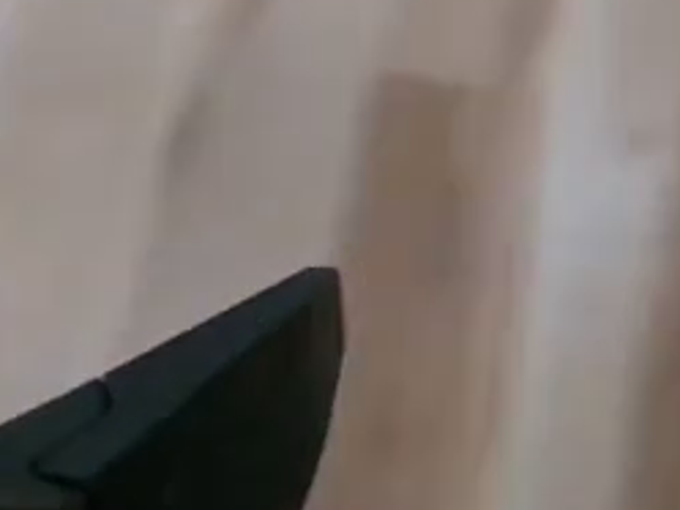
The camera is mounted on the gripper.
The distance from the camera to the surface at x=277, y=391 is 9.2 cm.
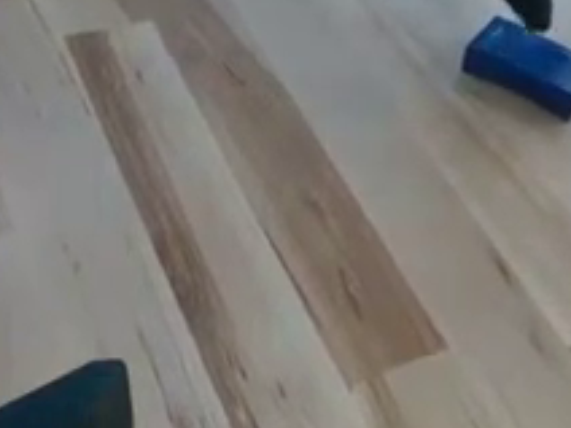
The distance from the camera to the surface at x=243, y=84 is 42.4 cm.
